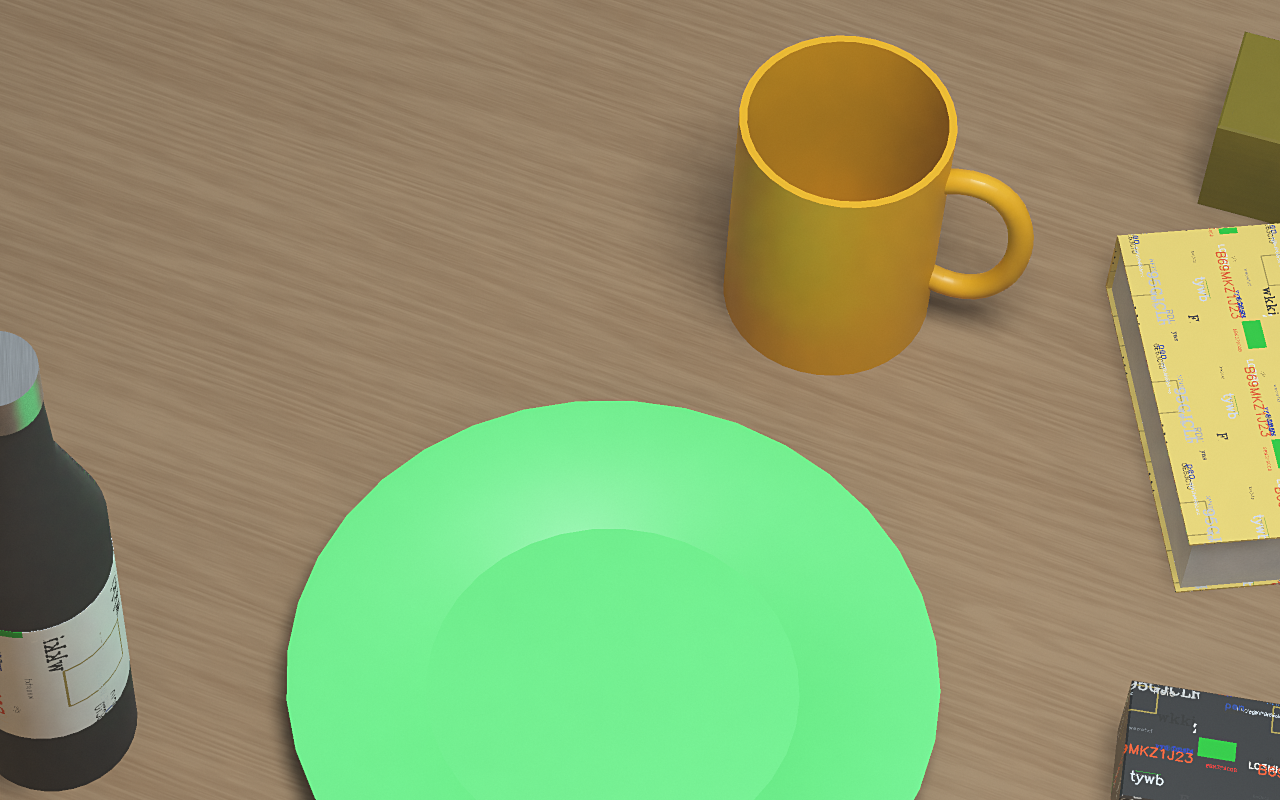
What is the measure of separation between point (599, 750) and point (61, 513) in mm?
244

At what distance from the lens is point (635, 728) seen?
1.43 metres

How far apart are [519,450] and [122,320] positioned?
6.83 inches

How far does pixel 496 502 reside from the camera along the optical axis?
1.48 m

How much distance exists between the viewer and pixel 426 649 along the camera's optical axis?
1443 mm

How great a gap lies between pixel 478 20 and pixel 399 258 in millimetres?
129

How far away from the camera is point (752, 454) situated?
148.6 cm

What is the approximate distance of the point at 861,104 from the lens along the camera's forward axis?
150.9 cm

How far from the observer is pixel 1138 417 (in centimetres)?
151.9

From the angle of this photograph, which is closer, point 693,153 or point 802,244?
point 802,244

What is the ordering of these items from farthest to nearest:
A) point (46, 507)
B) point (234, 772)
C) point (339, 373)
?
point (339, 373) → point (234, 772) → point (46, 507)

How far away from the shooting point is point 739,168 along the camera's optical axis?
146.6cm

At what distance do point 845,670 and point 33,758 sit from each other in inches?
11.91

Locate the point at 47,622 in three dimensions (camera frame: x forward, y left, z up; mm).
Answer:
(1312, 203, -76)

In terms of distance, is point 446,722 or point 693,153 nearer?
point 446,722

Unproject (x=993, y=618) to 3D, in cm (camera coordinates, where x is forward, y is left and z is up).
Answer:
(146.5, -13.5, -8.4)

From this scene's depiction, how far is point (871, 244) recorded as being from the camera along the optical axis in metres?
1.46
